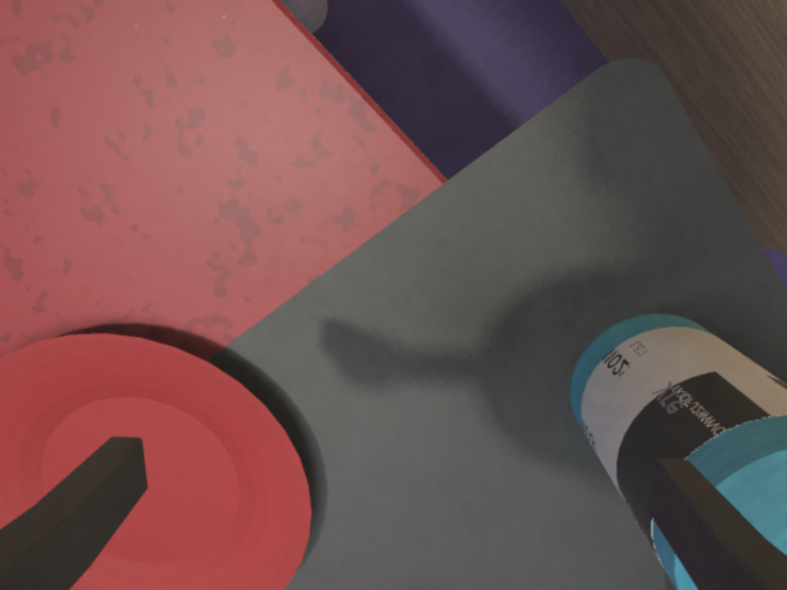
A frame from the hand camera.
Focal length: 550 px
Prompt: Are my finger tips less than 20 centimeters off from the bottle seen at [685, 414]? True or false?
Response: true

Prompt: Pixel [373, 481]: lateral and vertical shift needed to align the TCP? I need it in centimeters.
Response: left: 1.3; down: 8.2

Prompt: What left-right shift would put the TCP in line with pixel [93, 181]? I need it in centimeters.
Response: left: 11.8

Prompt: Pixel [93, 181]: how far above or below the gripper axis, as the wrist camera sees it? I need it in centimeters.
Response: up: 5.2

